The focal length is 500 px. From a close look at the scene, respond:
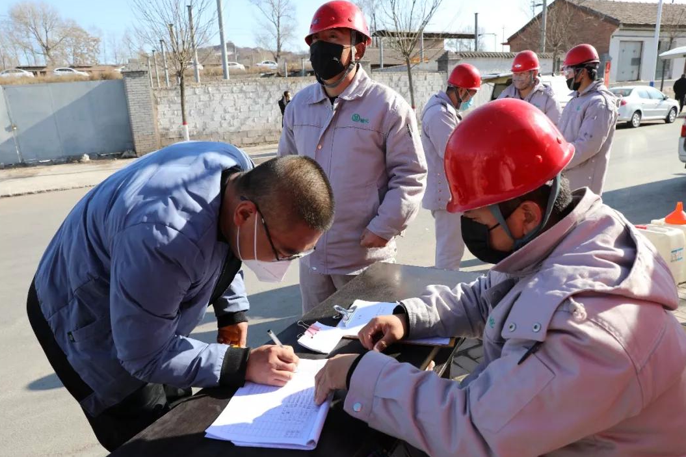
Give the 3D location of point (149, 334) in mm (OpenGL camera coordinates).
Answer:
(-562, -309, -1460)

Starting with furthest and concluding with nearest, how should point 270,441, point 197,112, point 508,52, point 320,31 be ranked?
1. point 508,52
2. point 197,112
3. point 320,31
4. point 270,441

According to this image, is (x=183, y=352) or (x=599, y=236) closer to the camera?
(x=599, y=236)

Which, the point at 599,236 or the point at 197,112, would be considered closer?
the point at 599,236

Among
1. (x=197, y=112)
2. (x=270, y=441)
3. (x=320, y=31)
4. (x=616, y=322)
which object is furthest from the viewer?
(x=197, y=112)

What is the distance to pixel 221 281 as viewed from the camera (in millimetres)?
1926

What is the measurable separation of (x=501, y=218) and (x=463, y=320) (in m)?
0.63

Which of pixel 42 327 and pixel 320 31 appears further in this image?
pixel 320 31

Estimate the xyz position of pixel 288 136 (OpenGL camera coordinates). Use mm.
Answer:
(-333, 559, -3064)

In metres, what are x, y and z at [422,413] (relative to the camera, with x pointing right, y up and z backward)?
(0.20, -0.47, -1.27)

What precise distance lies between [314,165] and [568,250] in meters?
0.81

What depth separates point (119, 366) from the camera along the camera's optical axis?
1689mm

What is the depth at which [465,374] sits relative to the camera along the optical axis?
316 centimetres

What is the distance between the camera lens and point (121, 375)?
1707mm

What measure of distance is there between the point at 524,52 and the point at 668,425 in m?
5.01

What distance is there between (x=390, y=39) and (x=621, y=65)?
23.8 metres

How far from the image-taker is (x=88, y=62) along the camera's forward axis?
150 ft

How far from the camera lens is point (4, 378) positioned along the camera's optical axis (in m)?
3.37

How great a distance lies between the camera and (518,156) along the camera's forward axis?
129 cm

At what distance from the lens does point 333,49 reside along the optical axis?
9.03 ft

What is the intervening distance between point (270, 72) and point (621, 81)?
22869 mm

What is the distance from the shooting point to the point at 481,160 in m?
1.32

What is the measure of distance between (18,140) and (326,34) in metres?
12.5
